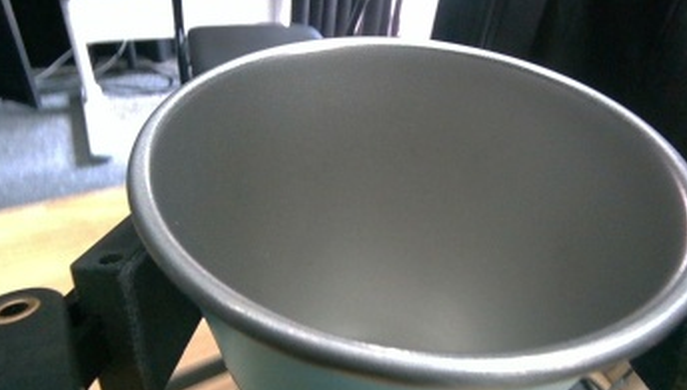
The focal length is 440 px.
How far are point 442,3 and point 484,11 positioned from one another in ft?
0.465

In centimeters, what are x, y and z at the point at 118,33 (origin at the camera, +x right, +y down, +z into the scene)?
(-78.6, -56.7, 151.4)

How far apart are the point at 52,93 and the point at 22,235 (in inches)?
67.64

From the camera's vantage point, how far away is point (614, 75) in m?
1.178

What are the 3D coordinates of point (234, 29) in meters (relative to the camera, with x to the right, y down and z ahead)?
(-0.300, -0.458, 1.192)

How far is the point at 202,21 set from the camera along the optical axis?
1607 mm

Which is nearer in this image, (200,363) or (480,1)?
(200,363)

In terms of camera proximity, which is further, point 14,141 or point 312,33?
point 14,141

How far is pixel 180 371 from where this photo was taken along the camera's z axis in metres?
0.250

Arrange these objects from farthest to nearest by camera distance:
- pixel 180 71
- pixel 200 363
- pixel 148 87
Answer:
pixel 148 87 > pixel 180 71 > pixel 200 363

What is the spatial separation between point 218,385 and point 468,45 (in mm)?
1351

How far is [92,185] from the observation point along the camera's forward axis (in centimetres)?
131.0

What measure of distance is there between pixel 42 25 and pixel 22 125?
0.473 meters

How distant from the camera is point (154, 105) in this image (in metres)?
1.700

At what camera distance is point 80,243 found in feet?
1.038

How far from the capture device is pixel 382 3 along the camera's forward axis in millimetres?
2225

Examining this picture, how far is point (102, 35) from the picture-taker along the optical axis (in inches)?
58.93

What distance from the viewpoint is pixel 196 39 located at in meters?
1.103

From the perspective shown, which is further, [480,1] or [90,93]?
[90,93]

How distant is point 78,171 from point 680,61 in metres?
1.697

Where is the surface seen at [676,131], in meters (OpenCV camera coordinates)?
(0.826, -0.159, 1.051)

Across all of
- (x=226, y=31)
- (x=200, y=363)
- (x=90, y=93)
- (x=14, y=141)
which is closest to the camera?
(x=200, y=363)

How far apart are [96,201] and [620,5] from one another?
4.419 ft
